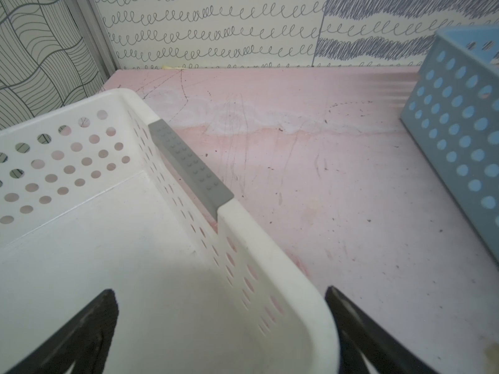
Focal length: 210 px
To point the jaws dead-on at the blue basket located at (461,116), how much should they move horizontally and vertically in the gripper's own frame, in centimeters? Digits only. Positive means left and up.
-19.6, 5.6

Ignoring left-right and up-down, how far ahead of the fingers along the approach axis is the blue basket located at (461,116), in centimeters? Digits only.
11.2

